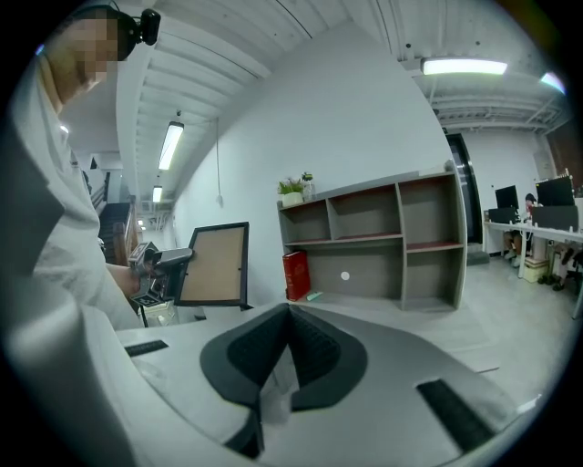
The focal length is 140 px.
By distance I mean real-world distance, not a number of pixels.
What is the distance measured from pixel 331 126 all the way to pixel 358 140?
0.649 feet

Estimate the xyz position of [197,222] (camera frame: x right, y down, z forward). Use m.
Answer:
(-1.541, -0.181, 1.970)

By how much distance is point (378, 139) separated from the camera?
1.774 ft

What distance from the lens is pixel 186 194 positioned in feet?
7.45

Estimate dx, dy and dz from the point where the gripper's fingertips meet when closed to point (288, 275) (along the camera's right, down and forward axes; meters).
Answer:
(-0.014, 0.176, 0.628)

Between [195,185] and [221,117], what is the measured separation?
1.15 meters

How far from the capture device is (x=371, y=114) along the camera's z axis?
530 millimetres

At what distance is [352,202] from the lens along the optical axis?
0.66 meters

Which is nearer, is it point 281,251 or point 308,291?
point 308,291

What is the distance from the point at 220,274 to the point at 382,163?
77.9cm

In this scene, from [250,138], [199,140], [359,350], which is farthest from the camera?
[199,140]

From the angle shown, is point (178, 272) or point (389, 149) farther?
point (389, 149)

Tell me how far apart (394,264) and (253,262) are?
3.465ft

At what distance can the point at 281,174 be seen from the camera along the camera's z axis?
3.002 ft

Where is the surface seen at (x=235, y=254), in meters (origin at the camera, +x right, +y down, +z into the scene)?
(-0.127, 0.047, 0.294)

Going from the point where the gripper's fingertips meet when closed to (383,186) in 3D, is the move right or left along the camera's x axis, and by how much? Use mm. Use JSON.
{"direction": "right", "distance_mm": 374}

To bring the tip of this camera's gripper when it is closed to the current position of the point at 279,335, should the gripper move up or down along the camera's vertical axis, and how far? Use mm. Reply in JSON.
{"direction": "down", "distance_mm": 27}

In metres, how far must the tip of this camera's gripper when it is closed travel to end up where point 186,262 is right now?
0.28

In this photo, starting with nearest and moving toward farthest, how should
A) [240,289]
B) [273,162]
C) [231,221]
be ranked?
[240,289] → [273,162] → [231,221]

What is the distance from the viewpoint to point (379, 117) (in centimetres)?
51.0

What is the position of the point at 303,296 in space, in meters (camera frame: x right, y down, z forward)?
(0.068, 0.372, 0.759)

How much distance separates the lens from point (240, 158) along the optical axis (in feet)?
3.87

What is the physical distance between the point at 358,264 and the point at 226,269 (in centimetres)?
63.7

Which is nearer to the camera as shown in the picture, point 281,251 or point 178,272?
point 178,272

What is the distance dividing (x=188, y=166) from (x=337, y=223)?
2965 millimetres

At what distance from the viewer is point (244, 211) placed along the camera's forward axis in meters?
1.20

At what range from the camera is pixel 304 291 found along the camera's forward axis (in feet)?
2.59
